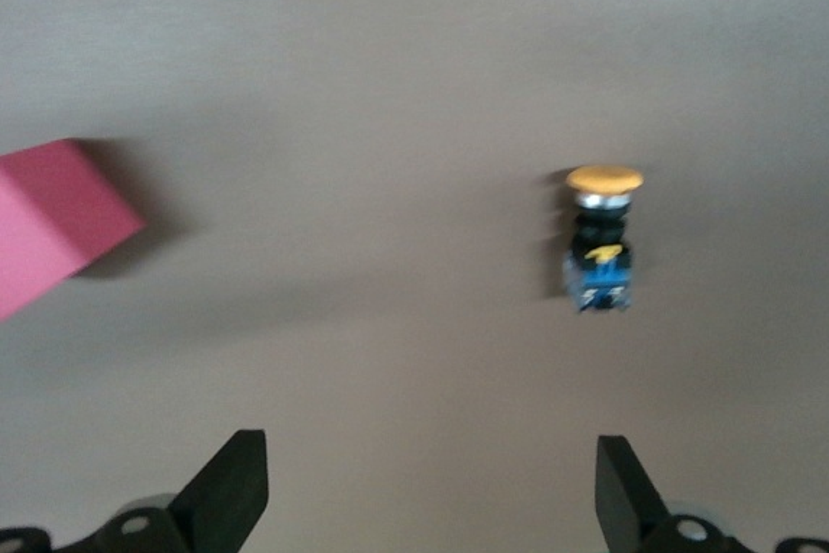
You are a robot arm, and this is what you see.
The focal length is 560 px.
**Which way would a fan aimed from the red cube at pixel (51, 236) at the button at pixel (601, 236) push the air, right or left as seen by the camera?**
right

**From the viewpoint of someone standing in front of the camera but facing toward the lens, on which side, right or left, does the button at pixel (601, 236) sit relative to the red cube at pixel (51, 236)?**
left

